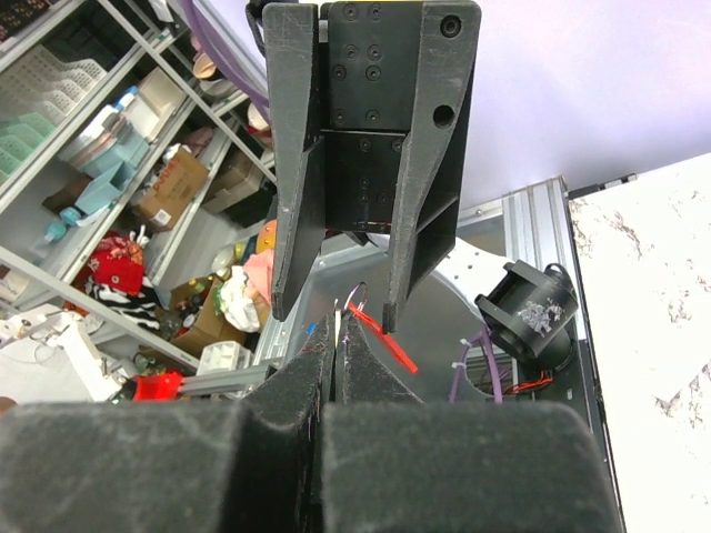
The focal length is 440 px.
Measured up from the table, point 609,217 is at 0 cm.
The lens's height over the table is 50 cm.
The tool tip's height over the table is 40 cm.
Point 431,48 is 43 cm above the table.
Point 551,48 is 21 cm above the table.
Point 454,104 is 42 cm above the table.
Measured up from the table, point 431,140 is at 41 cm.
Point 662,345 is 0 cm above the table.
